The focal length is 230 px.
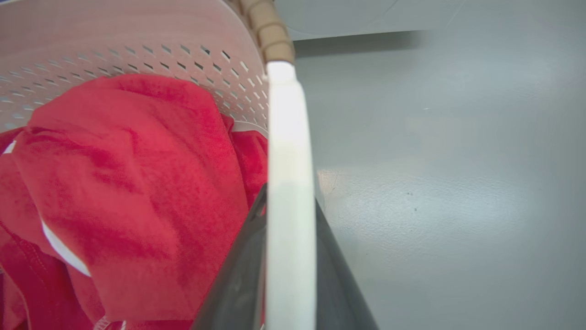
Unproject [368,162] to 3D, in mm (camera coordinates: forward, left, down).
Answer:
(192, -64, -18)

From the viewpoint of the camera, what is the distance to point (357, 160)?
19.2 centimetres

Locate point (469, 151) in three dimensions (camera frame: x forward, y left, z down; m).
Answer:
(0.183, -0.145, -0.025)

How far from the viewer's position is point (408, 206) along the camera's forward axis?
7.34 inches

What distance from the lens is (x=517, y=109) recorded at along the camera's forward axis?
0.18 metres

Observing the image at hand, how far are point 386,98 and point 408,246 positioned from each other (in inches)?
5.02

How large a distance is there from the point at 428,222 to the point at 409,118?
89 millimetres

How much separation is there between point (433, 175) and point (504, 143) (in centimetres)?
6.1

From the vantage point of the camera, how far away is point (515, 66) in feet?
0.60

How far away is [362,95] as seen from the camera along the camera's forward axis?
0.20 meters

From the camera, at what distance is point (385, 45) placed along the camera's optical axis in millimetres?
205

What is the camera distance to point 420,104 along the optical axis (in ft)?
0.64

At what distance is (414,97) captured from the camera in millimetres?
197

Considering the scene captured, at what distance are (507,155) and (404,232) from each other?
103mm

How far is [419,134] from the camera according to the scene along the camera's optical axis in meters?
0.19

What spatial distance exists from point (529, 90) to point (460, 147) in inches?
2.92

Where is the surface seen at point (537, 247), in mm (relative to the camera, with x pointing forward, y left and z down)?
(162, -184, 49)

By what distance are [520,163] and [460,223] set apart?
2.66 inches
